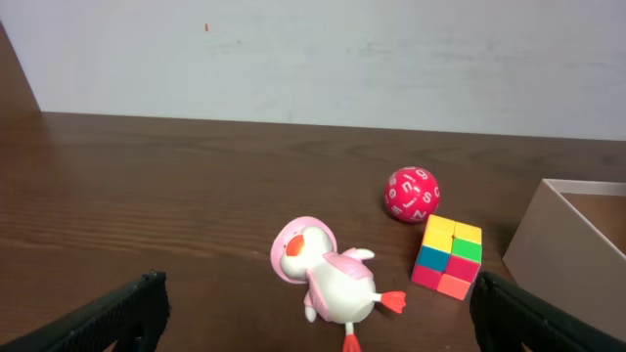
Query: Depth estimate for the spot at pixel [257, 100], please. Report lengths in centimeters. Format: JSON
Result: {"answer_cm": 58.4}
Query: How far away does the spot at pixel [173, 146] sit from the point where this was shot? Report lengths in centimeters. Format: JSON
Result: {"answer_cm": 51.8}
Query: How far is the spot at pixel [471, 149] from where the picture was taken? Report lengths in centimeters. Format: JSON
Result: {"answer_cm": 55.6}
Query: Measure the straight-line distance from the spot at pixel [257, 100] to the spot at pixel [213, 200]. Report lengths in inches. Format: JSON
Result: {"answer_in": 10.0}
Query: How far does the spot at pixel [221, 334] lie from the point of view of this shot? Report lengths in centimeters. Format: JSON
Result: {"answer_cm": 25.1}
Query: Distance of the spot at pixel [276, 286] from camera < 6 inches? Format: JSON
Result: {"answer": false}
